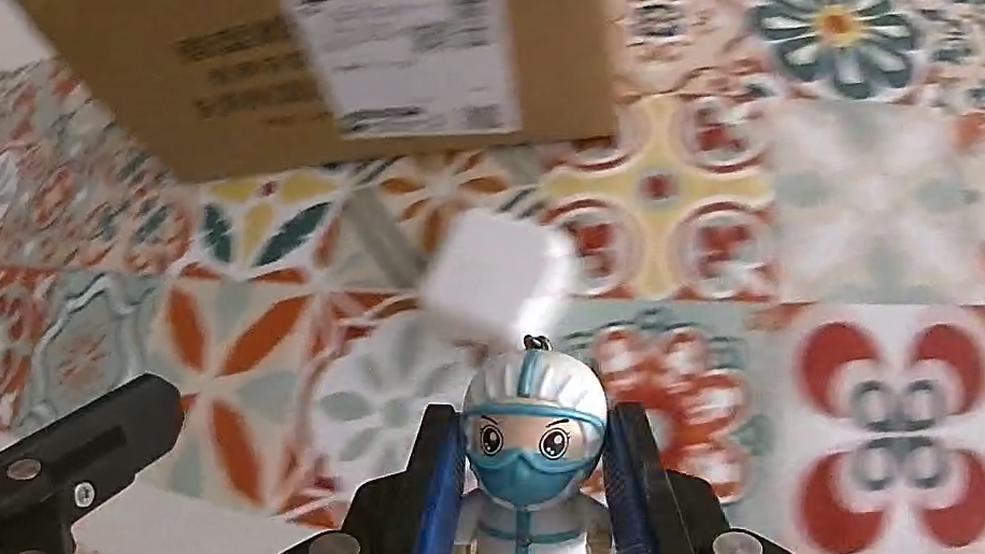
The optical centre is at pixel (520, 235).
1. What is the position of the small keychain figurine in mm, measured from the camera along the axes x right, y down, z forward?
1, 24, 106
